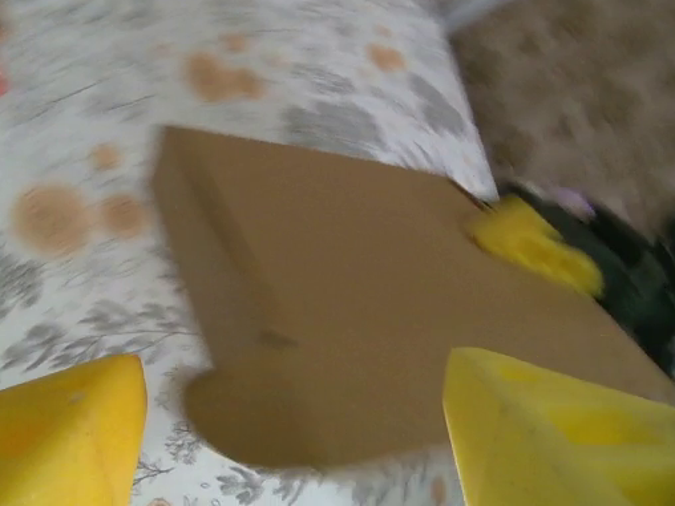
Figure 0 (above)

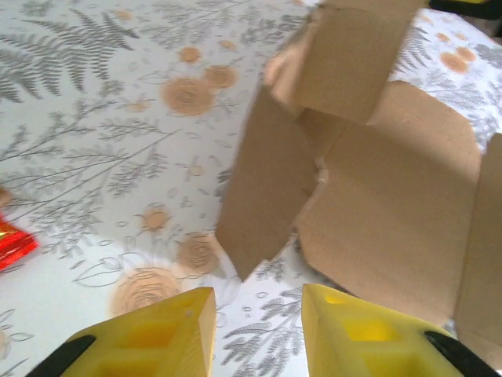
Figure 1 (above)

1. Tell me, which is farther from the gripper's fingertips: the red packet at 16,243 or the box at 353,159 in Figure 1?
box
